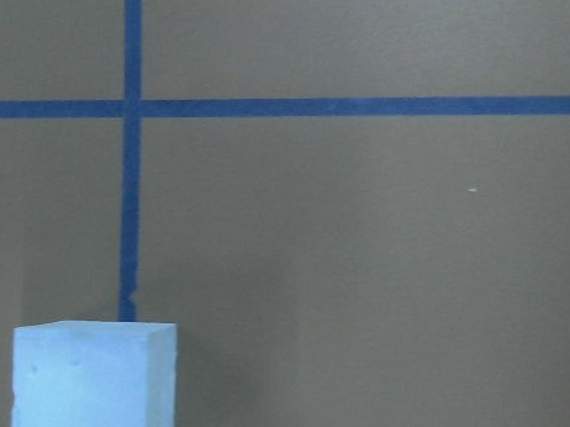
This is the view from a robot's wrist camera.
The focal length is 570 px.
what depth is the surface at (x=235, y=378) at
Answer: 29.3 cm
The surface at (x=475, y=135) is less than 70 cm from camera, true? Return a boolean.
Answer: true
What's the z-distance of the surface at (x=422, y=32) from the camera?
Answer: 31.4 cm
For this image, determine the depth of the surface at (x=503, y=95).
Answer: 30.9 cm
Quick one: depth of the surface at (x=523, y=275)?
Answer: 29.8 cm
How far away from the viewer does the surface at (x=286, y=396) sit?
Answer: 29.1 cm
